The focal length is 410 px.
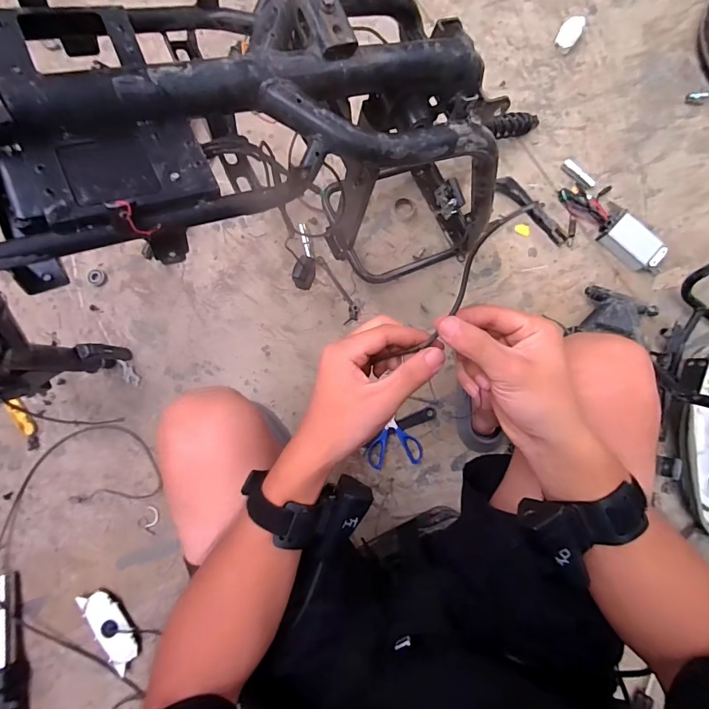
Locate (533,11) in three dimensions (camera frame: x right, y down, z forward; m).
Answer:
(0.417, -0.799, 0.953)

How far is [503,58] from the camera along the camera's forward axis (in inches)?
37.29

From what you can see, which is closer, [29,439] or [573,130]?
[29,439]

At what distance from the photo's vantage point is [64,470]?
31.35 inches

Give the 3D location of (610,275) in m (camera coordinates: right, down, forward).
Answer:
(0.547, -0.169, 0.880)

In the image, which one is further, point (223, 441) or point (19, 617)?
point (19, 617)

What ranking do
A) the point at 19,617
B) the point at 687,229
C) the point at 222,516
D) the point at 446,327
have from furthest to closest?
the point at 687,229
the point at 19,617
the point at 222,516
the point at 446,327

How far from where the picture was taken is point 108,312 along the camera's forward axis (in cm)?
83.2

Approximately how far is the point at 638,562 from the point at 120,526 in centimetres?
80.5

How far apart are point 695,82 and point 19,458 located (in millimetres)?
1632

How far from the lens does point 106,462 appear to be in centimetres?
80.2

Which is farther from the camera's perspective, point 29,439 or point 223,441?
point 29,439

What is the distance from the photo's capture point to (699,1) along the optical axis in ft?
3.110

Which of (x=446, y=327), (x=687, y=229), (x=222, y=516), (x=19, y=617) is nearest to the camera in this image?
(x=446, y=327)

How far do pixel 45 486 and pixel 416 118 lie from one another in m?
0.894

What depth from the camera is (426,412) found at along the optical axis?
0.816m

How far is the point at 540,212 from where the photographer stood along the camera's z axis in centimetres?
86.4

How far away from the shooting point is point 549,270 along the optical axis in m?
0.876

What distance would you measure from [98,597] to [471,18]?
1.419 metres

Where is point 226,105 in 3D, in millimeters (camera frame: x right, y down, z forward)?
(-108, -212, 349)

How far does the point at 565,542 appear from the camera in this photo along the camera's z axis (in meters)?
0.302

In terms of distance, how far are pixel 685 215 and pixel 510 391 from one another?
94.4cm

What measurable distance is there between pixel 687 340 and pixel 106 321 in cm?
118.7
